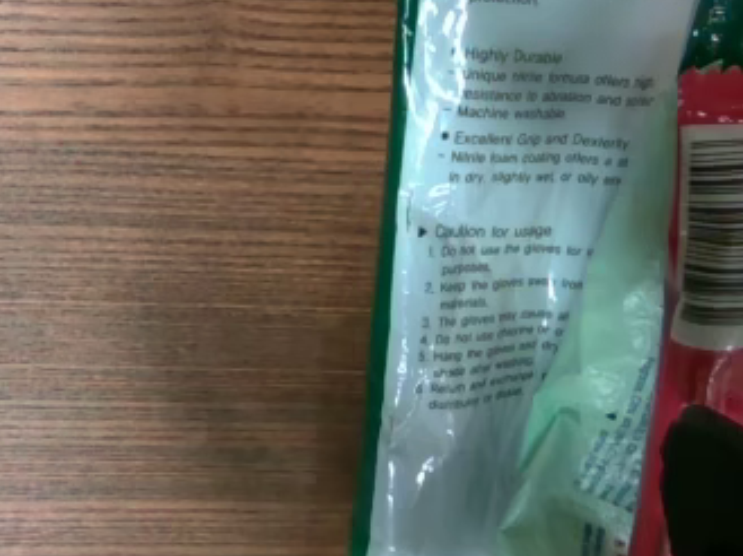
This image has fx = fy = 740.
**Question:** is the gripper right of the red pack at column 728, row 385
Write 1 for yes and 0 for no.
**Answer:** 0

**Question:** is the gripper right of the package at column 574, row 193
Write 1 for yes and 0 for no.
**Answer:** 0

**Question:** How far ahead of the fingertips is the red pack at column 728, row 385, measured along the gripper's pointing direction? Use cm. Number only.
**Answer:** 1.3

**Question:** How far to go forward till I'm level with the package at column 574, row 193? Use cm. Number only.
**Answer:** 5.4

